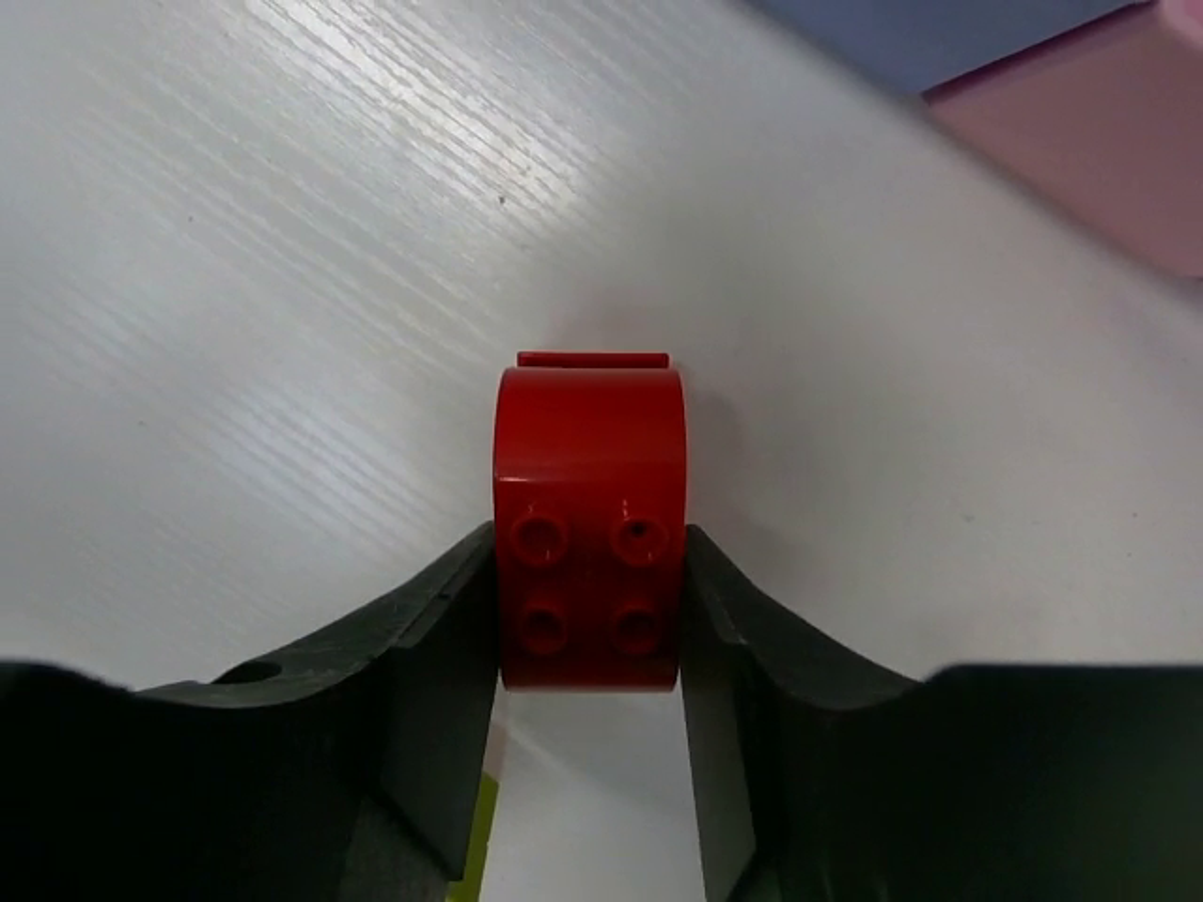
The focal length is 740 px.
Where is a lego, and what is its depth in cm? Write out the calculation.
Location: (591, 423)
Edges: (495, 520), (685, 520)
Apparent size = 685 − 495 = 190 px
Physical size ≈ 3.1 cm
Depth = focal length × physical size ÷ apparent size = 740 × 3.1 ÷ 190 = 12.1 cm
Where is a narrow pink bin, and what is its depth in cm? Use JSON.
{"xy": [1093, 113], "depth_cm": 11.8}
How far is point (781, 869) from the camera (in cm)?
6.8
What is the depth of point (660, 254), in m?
0.17
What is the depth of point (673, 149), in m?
0.16
